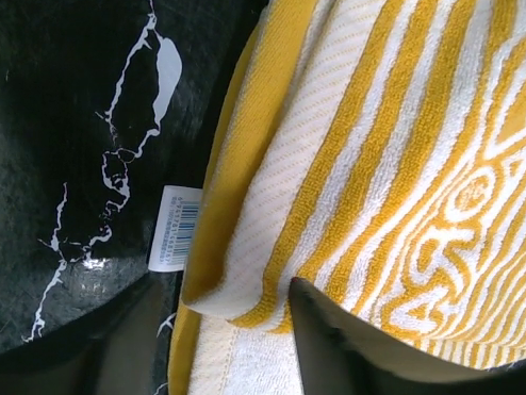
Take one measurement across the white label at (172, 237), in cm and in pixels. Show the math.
True span: about 3.6 cm
Edge pixels: (165, 272), (183, 186)
Span in pixels = sqrt((183 - 165)^2 + (272 - 186)^2) = 88 px
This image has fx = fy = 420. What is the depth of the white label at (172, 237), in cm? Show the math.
Distance from the camera = focal length * true span / span in pixels = 420 * 3.6 / 88 = 17.2 cm
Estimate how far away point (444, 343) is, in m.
0.24
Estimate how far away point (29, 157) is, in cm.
13.0
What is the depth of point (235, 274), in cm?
13.9
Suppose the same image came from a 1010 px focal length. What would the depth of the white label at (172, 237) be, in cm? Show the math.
Distance from the camera = focal length * true span / span in pixels = 1010 * 3.6 / 88 = 41.3 cm
